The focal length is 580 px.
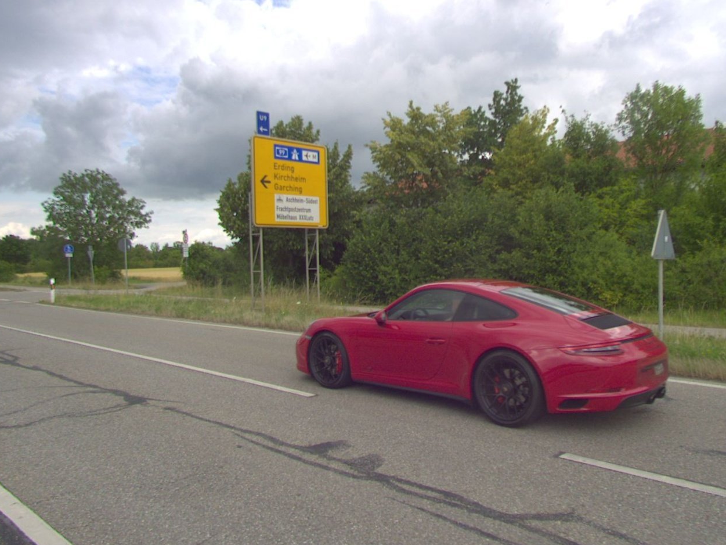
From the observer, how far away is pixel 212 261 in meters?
35.4

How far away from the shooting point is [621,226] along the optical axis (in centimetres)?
1964

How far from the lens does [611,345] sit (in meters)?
4.43

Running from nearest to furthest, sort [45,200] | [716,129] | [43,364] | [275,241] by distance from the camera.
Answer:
[43,364] < [716,129] < [275,241] < [45,200]

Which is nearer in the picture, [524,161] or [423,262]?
[423,262]

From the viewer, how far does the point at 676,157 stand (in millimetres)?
20128

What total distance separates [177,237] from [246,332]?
24.4 metres

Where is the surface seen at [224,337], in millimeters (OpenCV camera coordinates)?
(-2768, 1266, 11850)

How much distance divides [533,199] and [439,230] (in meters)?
4.17

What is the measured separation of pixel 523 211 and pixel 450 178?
499cm

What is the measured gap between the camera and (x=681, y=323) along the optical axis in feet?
14.7

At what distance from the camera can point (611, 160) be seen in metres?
20.7

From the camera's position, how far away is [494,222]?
18.7 m

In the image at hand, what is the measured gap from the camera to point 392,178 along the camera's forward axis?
2382cm

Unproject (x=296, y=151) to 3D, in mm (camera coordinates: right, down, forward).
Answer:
(-1855, -3345, 16574)

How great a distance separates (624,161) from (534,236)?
6199 millimetres

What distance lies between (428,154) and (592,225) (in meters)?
7.99

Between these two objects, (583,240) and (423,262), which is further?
(423,262)

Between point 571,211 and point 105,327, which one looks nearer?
point 105,327

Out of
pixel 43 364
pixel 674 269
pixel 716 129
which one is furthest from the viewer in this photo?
pixel 716 129

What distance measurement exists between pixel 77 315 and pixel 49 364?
9.68 metres

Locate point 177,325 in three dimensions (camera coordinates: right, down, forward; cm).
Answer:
(-461, 127, 1475)

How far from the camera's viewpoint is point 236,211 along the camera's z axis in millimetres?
27815
